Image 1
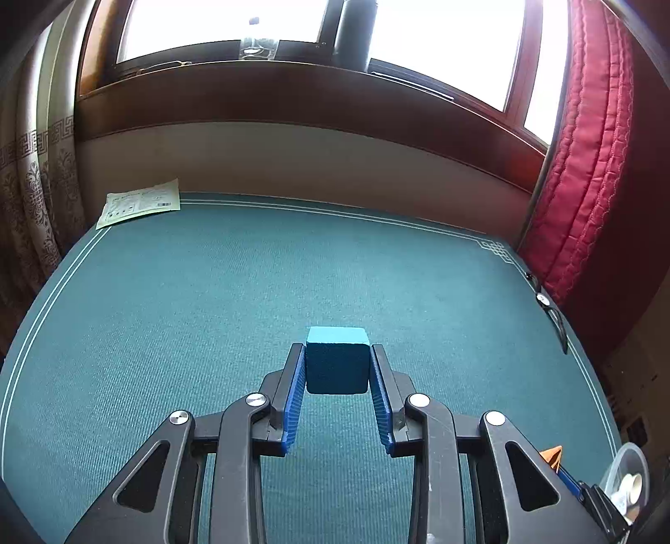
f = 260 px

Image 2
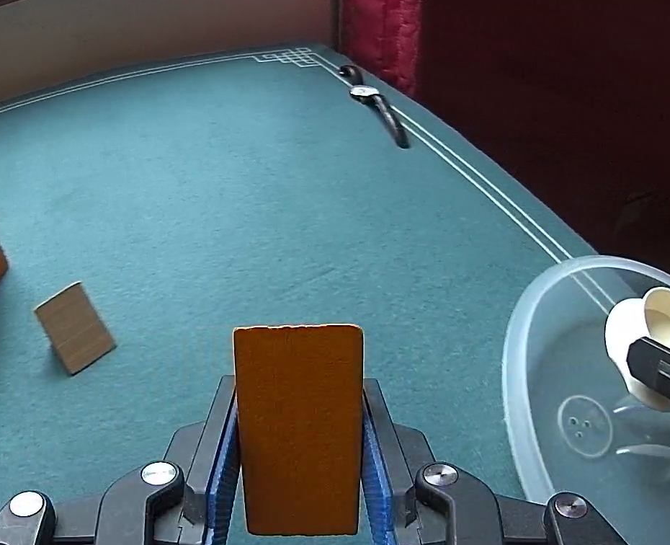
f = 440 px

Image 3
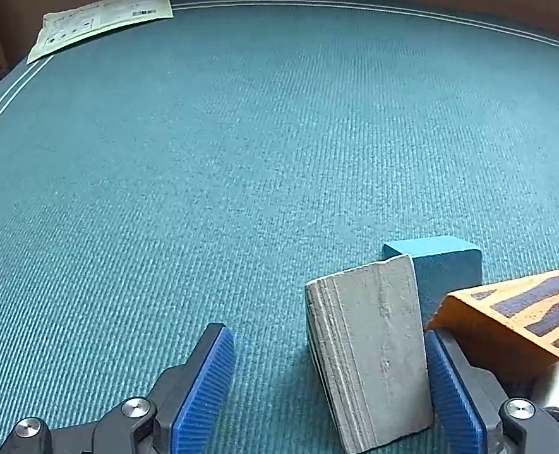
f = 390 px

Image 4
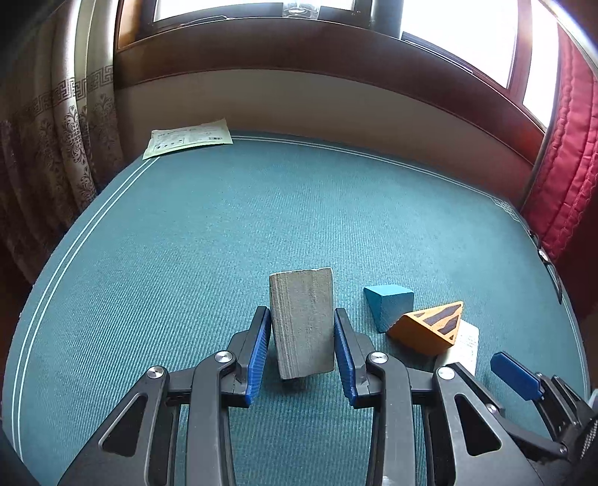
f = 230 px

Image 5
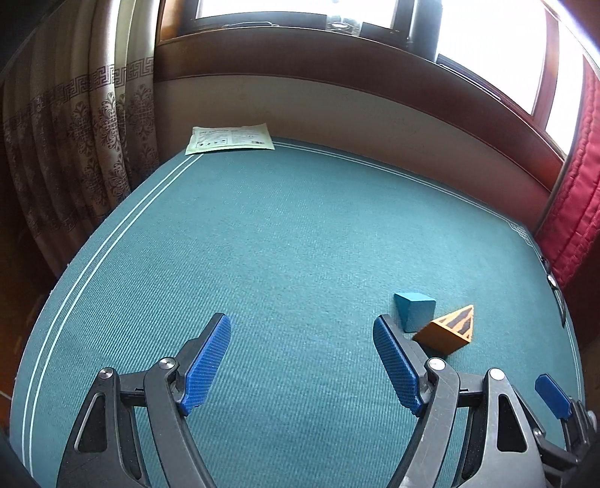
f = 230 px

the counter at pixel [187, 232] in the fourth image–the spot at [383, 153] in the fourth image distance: 386 mm
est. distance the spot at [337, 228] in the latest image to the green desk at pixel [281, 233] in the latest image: 61 mm
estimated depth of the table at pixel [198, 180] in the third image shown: 178 mm
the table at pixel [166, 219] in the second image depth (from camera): 279 mm
